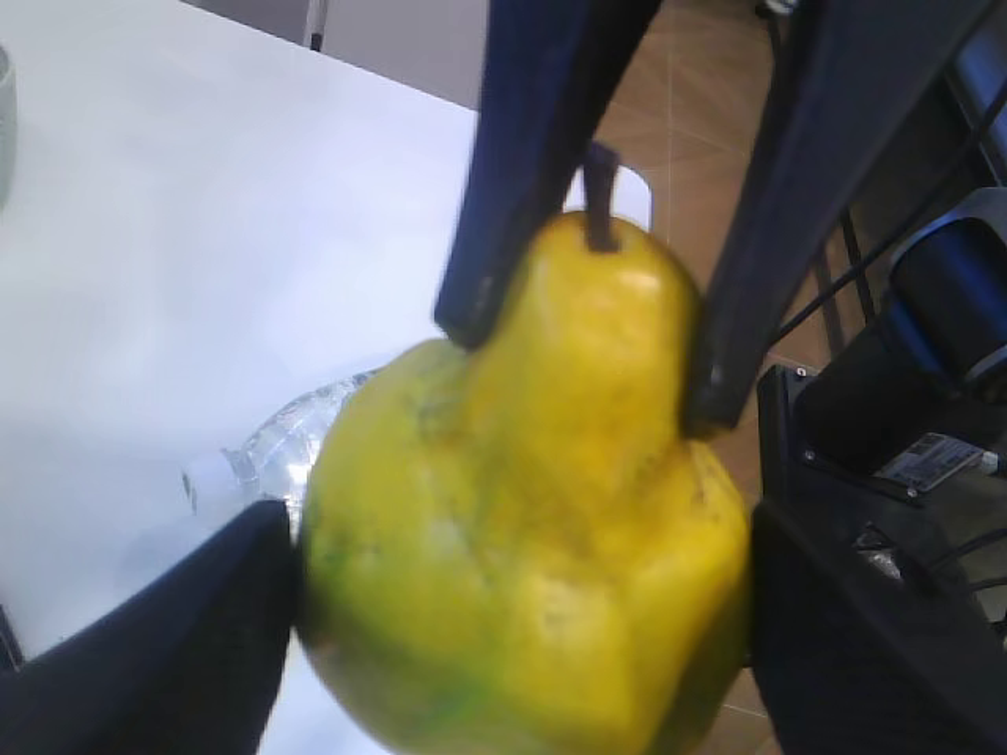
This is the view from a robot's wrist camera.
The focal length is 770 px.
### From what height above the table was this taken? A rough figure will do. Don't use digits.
Fourteen inches

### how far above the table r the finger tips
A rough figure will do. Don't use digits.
Ten inches

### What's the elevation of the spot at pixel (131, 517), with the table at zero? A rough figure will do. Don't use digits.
Zero inches

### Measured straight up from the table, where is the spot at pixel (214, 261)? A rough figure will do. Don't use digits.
Zero inches

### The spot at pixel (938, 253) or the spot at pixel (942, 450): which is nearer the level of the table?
The spot at pixel (942, 450)

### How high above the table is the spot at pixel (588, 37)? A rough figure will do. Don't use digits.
Thirteen inches

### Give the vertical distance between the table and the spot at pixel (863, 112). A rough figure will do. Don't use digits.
Thirteen inches

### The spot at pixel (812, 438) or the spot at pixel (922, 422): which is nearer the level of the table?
The spot at pixel (812, 438)

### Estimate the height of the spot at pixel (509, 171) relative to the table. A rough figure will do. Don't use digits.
Twelve inches

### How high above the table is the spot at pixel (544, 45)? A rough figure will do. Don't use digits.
Thirteen inches

